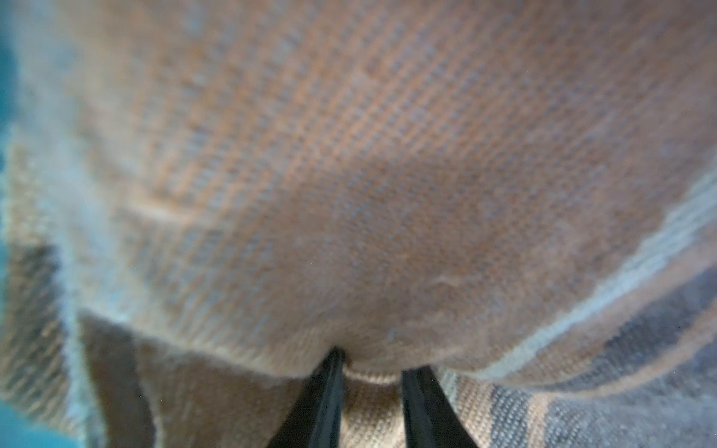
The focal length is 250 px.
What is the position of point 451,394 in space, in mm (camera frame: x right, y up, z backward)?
(39, -67, -104)

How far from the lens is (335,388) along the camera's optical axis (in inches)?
3.17

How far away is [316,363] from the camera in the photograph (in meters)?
0.090

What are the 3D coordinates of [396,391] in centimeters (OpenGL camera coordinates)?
(1.4, -5.7, -9.0)

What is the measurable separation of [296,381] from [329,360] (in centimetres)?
1.5

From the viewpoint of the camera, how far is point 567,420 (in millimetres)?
103

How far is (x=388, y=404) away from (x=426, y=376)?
0.073 feet

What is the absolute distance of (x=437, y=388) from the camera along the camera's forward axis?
2.97 inches

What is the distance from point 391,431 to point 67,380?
108 millimetres

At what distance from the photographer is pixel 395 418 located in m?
0.091

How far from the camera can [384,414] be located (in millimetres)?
90

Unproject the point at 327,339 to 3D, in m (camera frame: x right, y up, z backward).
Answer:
(-0.011, -0.038, -0.088)

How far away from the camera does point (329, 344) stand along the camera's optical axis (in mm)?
90

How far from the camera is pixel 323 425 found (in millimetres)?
68

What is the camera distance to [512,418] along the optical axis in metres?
0.104
